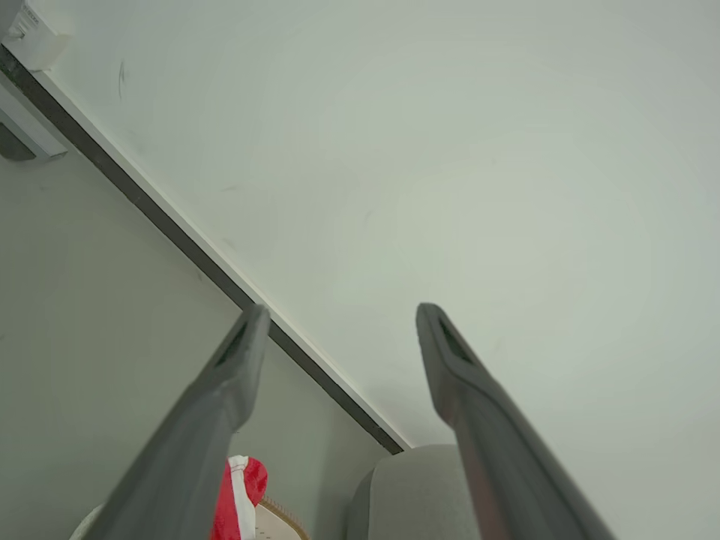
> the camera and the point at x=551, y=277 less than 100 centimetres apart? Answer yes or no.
Yes.
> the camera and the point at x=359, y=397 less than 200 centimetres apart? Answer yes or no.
Yes.
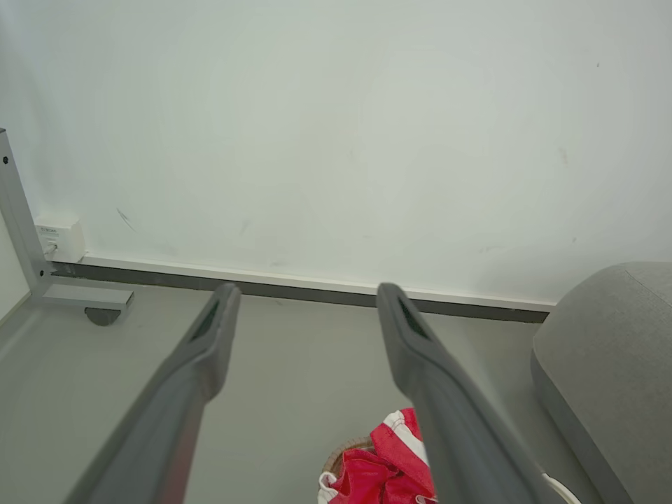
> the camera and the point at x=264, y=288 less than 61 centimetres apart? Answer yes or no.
No.
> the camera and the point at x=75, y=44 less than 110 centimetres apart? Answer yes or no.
Yes.
